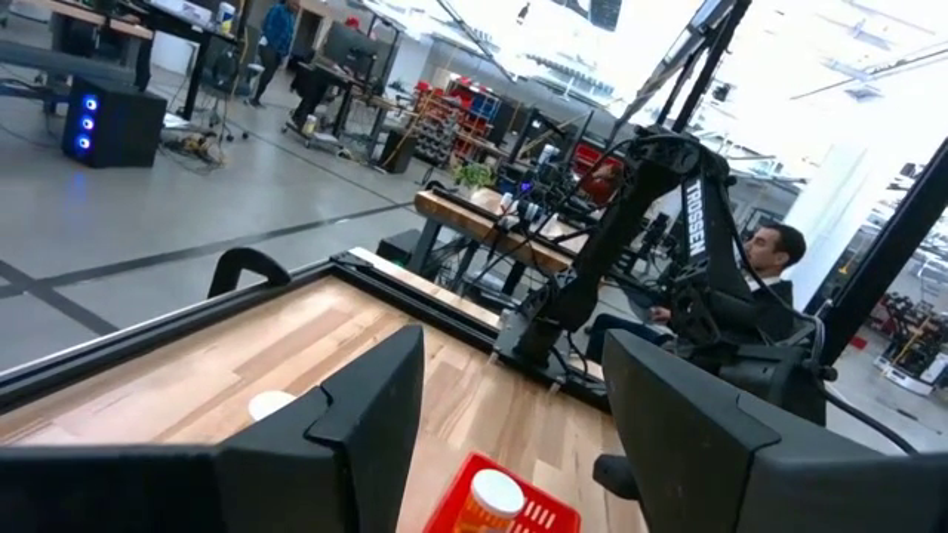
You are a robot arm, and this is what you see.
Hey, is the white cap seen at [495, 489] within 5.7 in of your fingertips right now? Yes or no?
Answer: No
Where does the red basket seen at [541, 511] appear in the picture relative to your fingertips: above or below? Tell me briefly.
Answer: The red basket seen at [541, 511] appears below the fingertips in the picture.
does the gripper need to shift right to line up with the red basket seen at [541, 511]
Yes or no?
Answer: Yes
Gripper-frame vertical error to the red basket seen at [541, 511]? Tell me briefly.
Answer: Move the gripper 11.7 in down.
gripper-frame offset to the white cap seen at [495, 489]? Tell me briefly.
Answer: You'd move 0.2 in right, 9.9 in down and 8.4 in forward.
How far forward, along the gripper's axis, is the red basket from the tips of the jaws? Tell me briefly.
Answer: Something like 9.2 in.
